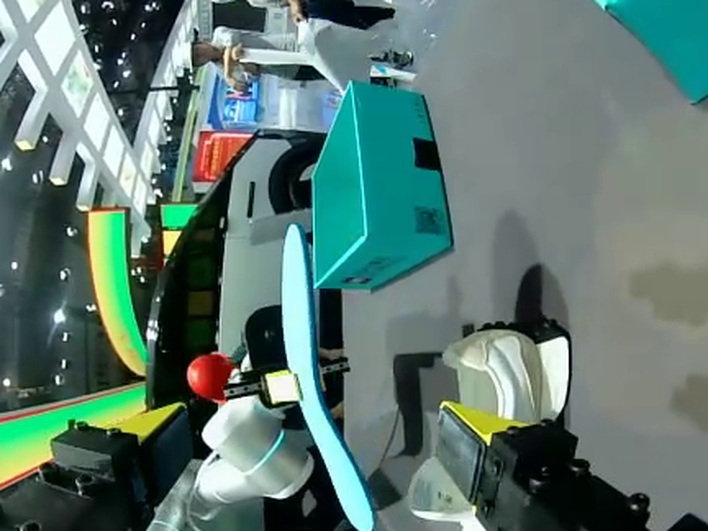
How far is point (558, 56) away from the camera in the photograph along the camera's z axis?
0.923ft

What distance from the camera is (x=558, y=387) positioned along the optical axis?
27.9 cm

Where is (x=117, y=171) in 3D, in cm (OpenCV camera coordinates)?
(-513.5, -219.9, 618.2)

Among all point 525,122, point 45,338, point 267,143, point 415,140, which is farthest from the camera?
point 45,338

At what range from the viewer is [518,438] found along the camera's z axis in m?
0.072

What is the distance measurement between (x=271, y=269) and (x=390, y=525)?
225.1 centimetres

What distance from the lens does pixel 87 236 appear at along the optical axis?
18.530 feet

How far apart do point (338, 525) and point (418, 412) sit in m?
2.642

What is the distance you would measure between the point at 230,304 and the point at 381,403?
202.0 cm

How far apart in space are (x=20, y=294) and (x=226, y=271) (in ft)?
15.419

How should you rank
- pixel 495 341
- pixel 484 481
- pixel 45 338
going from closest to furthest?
pixel 484 481 → pixel 495 341 → pixel 45 338

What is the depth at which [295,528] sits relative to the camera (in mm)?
2246

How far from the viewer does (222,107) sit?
6.952 meters

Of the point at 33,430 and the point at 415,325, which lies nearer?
the point at 415,325

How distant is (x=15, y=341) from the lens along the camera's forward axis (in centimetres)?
352.3

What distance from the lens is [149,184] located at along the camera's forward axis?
6588 mm

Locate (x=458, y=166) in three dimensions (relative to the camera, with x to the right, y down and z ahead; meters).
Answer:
(0.160, -0.150, 0.498)

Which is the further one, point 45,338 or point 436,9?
point 45,338

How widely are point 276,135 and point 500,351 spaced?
313.1 cm

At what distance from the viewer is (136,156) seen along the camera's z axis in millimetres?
6438

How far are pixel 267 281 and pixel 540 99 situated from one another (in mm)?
2484

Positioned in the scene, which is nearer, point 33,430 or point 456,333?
point 456,333

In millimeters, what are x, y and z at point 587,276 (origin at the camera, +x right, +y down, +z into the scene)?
(223, 6, 276)
